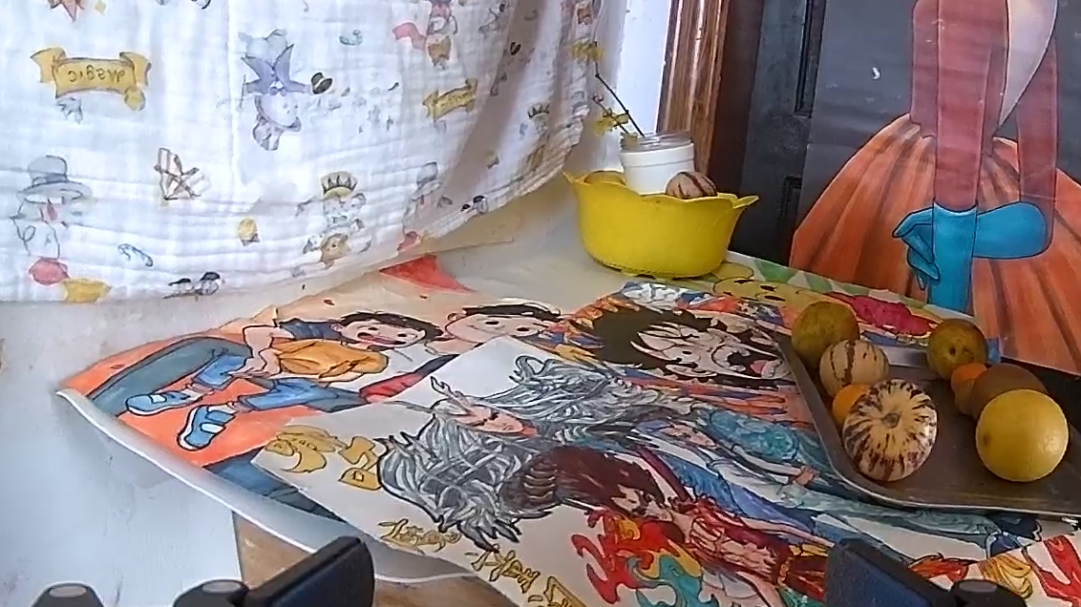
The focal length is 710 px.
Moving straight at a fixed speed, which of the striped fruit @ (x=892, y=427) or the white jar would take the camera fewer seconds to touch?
The striped fruit
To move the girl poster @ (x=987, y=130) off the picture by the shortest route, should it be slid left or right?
Right
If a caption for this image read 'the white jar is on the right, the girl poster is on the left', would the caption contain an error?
Yes
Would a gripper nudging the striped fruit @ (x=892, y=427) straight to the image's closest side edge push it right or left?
Right
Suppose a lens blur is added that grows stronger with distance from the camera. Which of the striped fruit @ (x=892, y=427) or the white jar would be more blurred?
The white jar
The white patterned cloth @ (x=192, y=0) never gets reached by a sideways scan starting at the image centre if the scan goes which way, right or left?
Right
